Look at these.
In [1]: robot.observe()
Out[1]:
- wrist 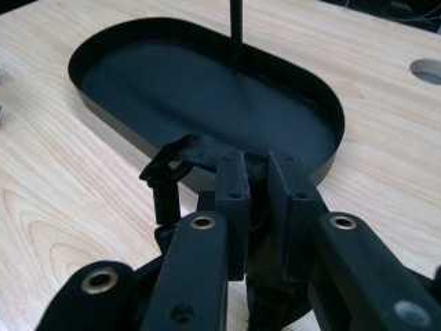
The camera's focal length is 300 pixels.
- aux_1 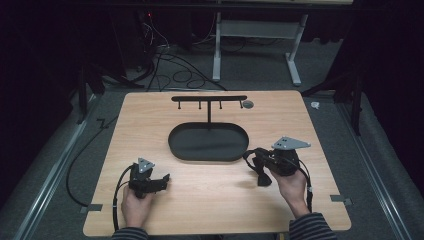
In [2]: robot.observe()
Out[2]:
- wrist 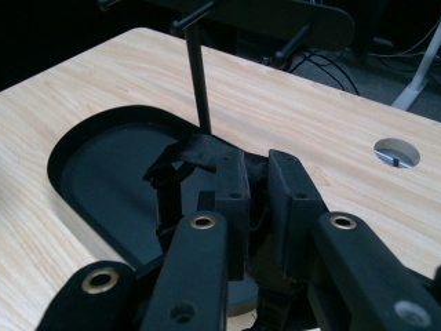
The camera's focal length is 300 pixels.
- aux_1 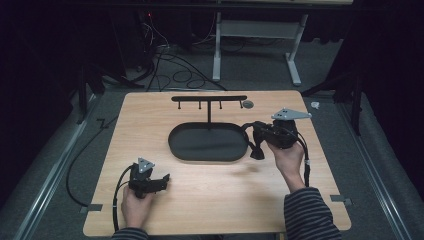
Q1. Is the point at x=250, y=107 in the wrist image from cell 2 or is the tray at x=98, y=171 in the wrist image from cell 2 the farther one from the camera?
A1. That's the point at x=250, y=107 in the wrist image from cell 2.

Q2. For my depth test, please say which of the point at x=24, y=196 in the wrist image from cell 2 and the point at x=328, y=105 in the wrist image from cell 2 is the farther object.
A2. The point at x=328, y=105 in the wrist image from cell 2, it's more distant.

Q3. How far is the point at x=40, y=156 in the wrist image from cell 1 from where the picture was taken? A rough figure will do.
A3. It's about 11 inches away.

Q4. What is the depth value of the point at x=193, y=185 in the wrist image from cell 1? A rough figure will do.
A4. It's about 9 inches away.

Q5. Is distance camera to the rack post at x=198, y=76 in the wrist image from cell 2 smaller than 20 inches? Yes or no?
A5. yes

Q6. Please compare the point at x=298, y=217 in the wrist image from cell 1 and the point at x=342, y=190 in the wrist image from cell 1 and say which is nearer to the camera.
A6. The point at x=298, y=217 in the wrist image from cell 1, it seems.

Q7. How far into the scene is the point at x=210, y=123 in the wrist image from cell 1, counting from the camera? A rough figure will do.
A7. Roughly 11 inches from the viewpoint.

